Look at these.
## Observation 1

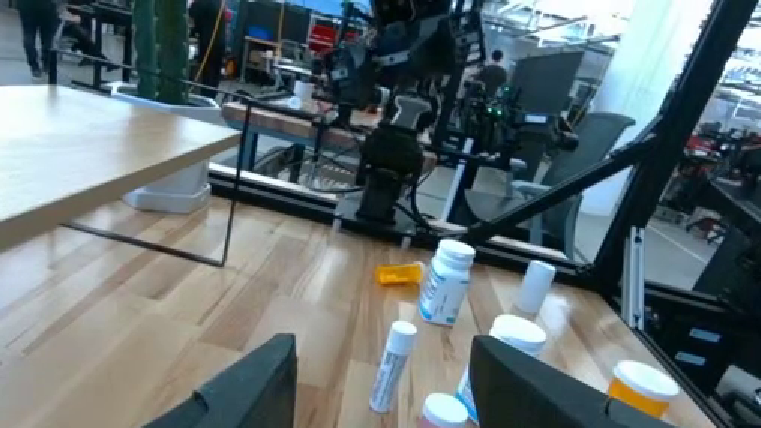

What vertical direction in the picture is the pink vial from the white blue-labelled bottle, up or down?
down

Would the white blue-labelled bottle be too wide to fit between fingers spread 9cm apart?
No

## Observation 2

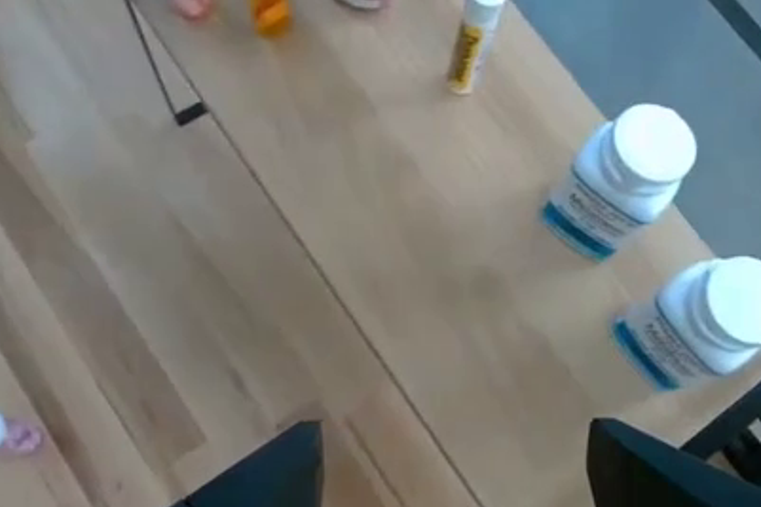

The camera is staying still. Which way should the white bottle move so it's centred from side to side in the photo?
left

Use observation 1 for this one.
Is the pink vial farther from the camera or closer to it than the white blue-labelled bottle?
closer

